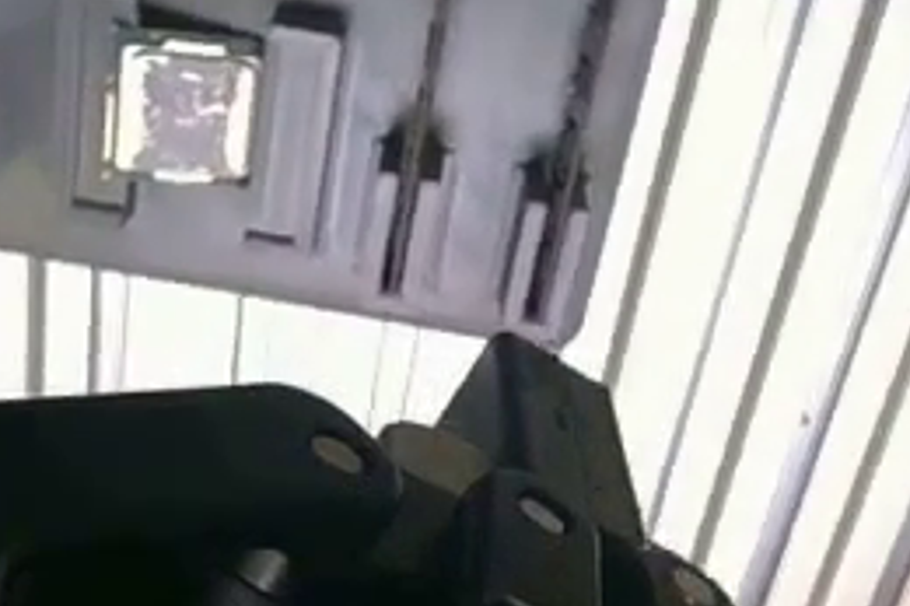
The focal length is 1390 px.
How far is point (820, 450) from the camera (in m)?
0.39
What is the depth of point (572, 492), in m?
0.12
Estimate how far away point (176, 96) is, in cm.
32.7
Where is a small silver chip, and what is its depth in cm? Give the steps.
Location: (183, 117)
Edge pixels: (177, 185), (192, 35)
Size in the image = √((192 - 177)² + (185 - 35)²) = 151 px
Physical size ≈ 3.6 cm
Distance = focal length · physical size / size in the image = 1390 · 3.6 / 151 = 33.1 cm
